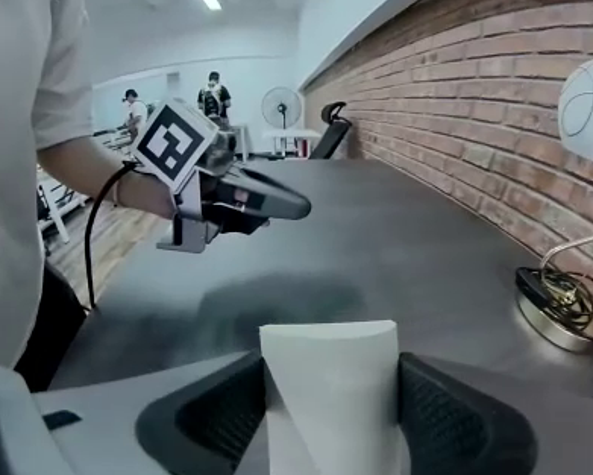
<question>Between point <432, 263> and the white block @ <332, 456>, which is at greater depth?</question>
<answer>point <432, 263></answer>
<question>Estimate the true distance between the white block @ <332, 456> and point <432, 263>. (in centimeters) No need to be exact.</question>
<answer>34 cm</answer>
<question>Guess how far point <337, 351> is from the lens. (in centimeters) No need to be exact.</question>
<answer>8 cm</answer>
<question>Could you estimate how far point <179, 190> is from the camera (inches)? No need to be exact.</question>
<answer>9 in</answer>
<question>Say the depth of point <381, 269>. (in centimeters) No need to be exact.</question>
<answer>33 cm</answer>
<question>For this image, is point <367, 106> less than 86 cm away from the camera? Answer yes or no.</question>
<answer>no</answer>
